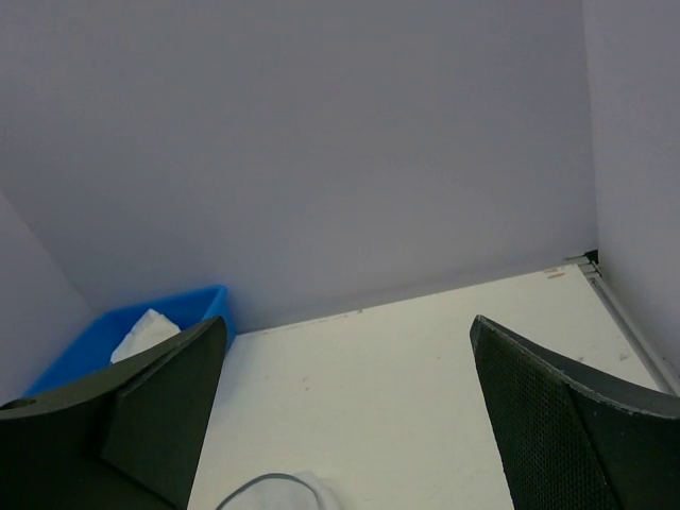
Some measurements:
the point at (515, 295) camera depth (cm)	78
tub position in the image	(197, 303)
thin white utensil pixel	No thin white utensil in this image.
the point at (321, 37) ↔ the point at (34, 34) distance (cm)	52
